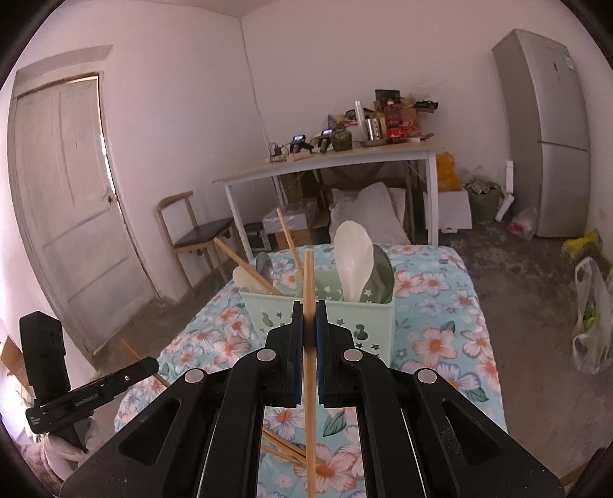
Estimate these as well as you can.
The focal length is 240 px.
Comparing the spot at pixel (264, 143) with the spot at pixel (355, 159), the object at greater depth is the spot at pixel (264, 143).
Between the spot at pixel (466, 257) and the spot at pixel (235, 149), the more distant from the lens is the spot at pixel (235, 149).
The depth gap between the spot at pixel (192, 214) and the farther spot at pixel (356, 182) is 0.8 feet.
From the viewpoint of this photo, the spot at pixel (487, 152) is 4.8 feet away.
